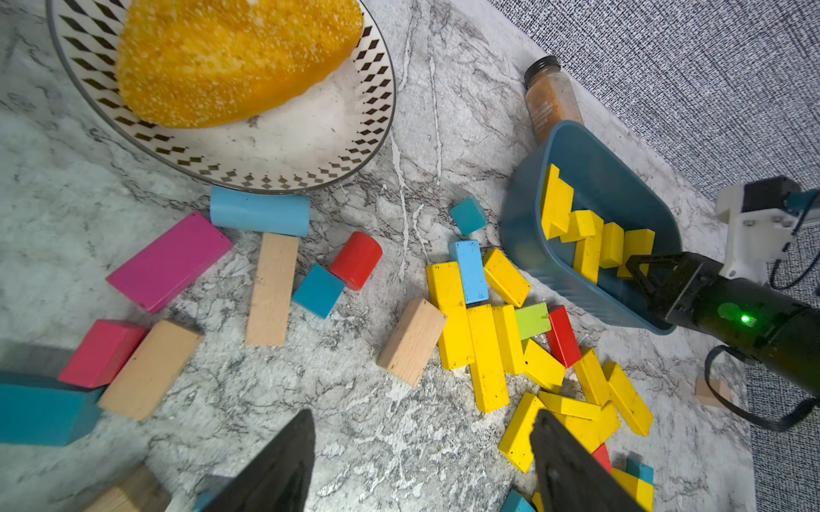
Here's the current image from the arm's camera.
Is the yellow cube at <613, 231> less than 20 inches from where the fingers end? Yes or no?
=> Yes.
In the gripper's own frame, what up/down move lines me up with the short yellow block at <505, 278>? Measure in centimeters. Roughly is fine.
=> It's 6 centimeters down in the gripper's frame.
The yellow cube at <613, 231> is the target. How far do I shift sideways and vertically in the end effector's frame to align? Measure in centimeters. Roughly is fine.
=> You'd move 24 centimeters right and 4 centimeters down.
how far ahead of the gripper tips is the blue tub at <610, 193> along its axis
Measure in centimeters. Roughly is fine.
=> Around 30 centimeters forward.
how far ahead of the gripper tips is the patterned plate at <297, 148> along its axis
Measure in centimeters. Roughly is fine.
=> About 18 centimeters along the axis.
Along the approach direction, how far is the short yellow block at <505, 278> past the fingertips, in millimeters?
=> Looks like 192 millimeters.
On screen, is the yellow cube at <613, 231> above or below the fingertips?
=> In the image, the yellow cube at <613, 231> is above the fingertips.
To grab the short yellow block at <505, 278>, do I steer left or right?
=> For the short yellow block at <505, 278>, it's right.
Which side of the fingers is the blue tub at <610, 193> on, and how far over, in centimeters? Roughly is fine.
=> Approximately 25 centimeters right.
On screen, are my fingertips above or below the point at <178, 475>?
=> In the photo, the fingertips are above the point at <178, 475>.
